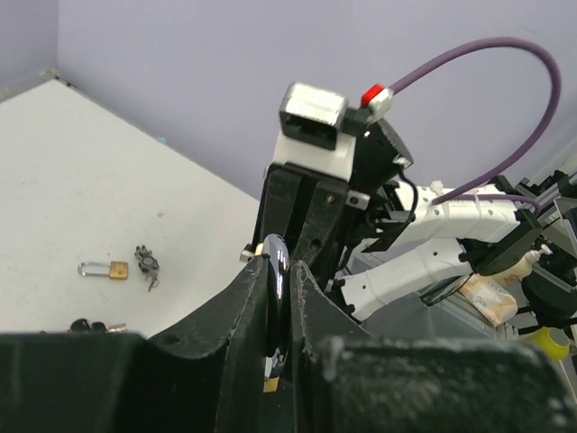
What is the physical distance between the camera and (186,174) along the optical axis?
2.829 feet

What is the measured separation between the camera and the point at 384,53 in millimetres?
693

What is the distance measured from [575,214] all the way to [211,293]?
0.635 m

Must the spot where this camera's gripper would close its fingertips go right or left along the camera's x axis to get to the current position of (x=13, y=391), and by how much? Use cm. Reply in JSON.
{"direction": "left", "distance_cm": 1.9}

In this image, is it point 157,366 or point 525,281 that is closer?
point 157,366

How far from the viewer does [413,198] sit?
0.435 m

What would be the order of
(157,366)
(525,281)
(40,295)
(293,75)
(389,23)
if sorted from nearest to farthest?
(157,366) < (40,295) < (389,23) < (293,75) < (525,281)

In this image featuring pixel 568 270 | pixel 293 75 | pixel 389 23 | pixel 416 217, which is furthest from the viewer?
pixel 568 270

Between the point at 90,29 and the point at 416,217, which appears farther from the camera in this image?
the point at 90,29

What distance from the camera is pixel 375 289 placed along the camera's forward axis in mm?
601

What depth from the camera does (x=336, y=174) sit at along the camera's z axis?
28.1cm

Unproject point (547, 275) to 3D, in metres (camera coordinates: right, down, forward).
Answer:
(0.910, 0.207, 1.342)

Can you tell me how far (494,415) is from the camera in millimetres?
29

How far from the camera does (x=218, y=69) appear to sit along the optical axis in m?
0.799

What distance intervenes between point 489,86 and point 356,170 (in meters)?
0.503

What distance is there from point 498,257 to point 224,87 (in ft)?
1.995

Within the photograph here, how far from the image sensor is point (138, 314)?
0.621 metres

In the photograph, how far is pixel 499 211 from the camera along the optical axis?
476 mm

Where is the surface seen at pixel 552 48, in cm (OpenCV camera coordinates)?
(43.6, -27.8, 63.5)

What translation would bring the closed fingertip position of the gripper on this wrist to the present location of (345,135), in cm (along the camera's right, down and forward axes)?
(4.3, -7.5, 12.1)

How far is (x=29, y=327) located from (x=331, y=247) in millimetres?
487

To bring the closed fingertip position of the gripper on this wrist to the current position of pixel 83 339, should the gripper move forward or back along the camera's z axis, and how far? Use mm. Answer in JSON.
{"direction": "back", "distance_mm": 115}

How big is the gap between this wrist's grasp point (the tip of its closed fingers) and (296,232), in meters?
0.138

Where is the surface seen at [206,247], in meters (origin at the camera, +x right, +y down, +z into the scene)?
(-0.160, 0.061, 0.763)

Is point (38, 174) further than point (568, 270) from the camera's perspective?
No

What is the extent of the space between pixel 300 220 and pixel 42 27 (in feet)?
2.738
